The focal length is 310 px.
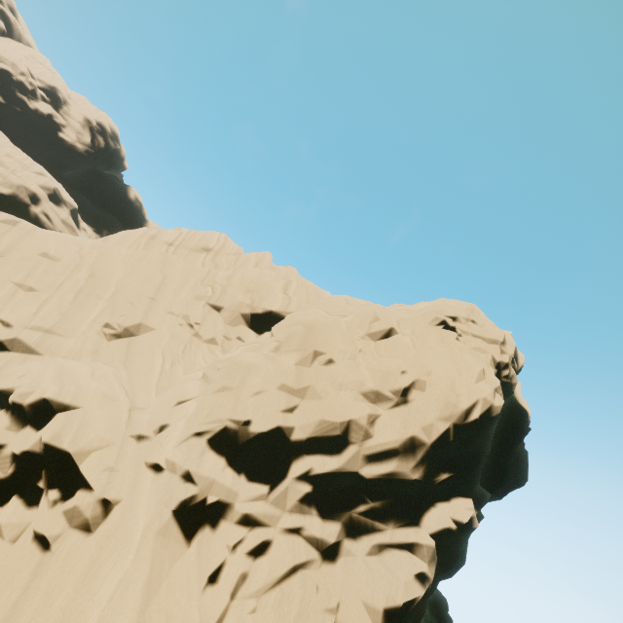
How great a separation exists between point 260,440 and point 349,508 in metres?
3.92

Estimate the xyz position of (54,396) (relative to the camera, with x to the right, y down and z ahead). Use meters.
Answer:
(-8.50, 2.82, 10.33)

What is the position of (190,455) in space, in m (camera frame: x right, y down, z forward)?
(-4.02, 4.76, 10.34)

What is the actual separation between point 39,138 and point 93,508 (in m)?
83.3

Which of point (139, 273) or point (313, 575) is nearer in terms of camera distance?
point (313, 575)

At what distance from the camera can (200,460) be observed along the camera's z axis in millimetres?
10383

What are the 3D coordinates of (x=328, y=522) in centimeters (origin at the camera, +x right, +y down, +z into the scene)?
(58, 719, 1062)

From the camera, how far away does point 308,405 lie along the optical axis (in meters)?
11.8

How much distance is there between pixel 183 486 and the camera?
9.93 meters

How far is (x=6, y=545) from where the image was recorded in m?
9.08

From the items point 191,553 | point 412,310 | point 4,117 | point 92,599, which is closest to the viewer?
point 92,599

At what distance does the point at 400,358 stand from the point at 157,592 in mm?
10751

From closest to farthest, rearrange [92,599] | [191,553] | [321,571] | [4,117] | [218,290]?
1. [92,599]
2. [191,553]
3. [321,571]
4. [218,290]
5. [4,117]

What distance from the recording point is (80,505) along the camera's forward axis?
912 cm

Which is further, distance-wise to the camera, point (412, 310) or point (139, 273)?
point (139, 273)

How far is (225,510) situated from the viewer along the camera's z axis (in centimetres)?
1031

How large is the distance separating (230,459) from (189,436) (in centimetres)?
165

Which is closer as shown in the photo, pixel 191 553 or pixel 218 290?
pixel 191 553

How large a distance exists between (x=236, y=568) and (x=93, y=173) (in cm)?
9576

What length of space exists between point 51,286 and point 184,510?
45.6 feet

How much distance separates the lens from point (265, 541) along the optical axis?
10.1 m

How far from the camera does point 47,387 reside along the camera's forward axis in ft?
34.3

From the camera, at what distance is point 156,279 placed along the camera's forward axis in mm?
21031
